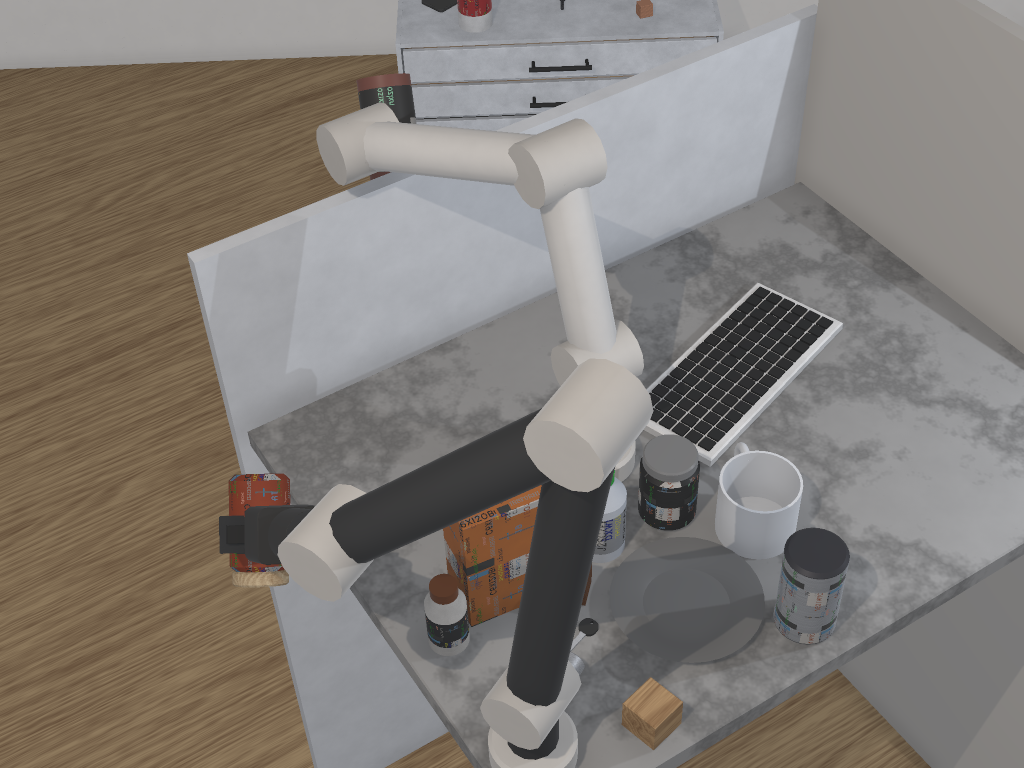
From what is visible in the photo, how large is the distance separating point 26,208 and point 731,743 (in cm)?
220.1

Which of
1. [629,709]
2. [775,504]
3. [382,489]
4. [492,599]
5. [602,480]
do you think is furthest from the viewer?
[775,504]

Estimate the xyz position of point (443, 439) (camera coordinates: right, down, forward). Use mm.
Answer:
(-83, 67, 1777)

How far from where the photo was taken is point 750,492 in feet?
5.538

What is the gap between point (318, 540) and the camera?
120.2 cm

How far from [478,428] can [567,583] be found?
0.608 m

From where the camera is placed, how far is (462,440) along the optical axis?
1.775 metres

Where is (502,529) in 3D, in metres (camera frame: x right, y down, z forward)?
(-0.010, 0.148, 1.491)

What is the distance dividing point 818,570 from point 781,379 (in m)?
0.393

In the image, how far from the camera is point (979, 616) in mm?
2167

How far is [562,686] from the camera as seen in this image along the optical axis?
1.377 metres

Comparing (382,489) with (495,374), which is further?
(495,374)

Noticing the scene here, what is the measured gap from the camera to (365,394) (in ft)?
6.021

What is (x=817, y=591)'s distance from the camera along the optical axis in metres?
1.482

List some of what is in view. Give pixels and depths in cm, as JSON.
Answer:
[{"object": "key", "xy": [585, 630], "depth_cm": 157.0}, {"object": "can", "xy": [811, 585], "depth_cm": 147.7}]

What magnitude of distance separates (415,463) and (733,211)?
652mm

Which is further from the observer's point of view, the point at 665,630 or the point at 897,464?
the point at 897,464

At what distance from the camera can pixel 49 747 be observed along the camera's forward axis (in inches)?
100.46
